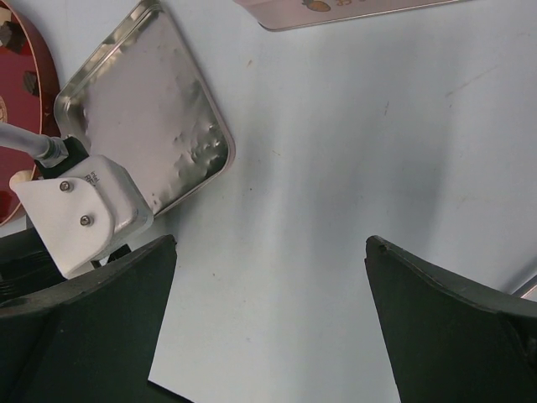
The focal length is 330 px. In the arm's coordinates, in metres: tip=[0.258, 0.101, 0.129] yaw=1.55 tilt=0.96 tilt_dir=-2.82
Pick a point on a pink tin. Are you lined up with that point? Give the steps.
Pink tin: at (274, 14)
Going straight down, the gripper lands at: (335, 224)
Error right in the picture ≈ -0.036 m
Error up in the picture ≈ 0.153 m
Picture right, in the arm's axes = (cos(yaw), sin(yaw)) = (cos(1.55), sin(1.55)) = (0.021, 1.000)
Picture up, in the arm's axes = (-sin(yaw), cos(yaw)) = (-1.000, 0.021)
Move = error right × picture right + error up × picture up = -0.036 × (0.021, 1.000) + 0.153 × (-1.000, 0.021) = (-0.154, -0.033) m
Goal = tip + move = (0.258, 0.101) + (-0.154, -0.033) = (0.104, 0.068) m
Distance to move = √((-0.154)² + (-0.033)²) = 0.157 m
Lined up (within 0.02 m)? 0.157 ≥ 0.02, so no
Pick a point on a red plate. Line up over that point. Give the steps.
Red plate: at (27, 62)
Going straight down, the gripper lands at: (335, 224)
Error right in the picture ≈ -0.374 m
Error up in the picture ≈ 0.188 m
Picture right, in the arm's axes = (cos(yaw), sin(yaw)) = (cos(1.55), sin(1.55)) = (0.021, 1.000)
Picture up, in the arm's axes = (-sin(yaw), cos(yaw)) = (-1.000, 0.021)
Move = error right × picture right + error up × picture up = -0.374 × (0.021, 1.000) + 0.188 × (-1.000, 0.021) = (-0.196, -0.370) m
Goal = tip + move = (0.258, 0.101) + (-0.196, -0.370) = (0.062, -0.269) m
Distance to move = √((-0.196)² + (-0.370)²) = 0.419 m
Lined up before moving (within 0.02 m)? 0.419 ≥ 0.02, so no
